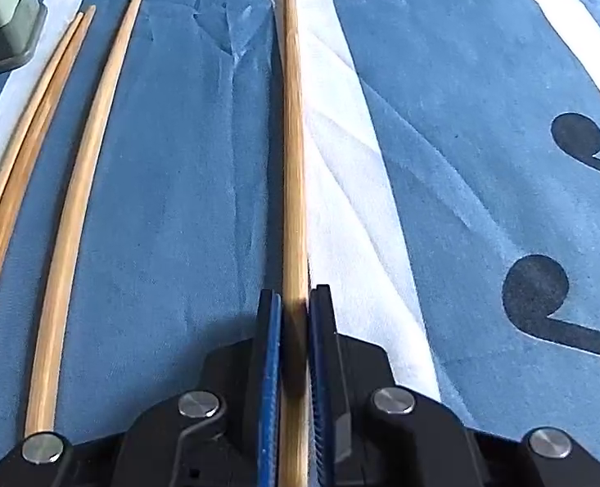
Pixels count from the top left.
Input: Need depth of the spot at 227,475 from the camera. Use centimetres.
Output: 7.3 cm
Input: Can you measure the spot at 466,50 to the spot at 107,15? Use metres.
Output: 0.170 m
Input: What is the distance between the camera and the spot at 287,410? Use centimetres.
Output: 11.7 cm
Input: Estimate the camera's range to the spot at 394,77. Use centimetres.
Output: 18.1 cm
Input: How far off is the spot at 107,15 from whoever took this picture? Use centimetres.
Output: 21.8 cm
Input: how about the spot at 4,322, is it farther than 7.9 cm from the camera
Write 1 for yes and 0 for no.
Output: 1
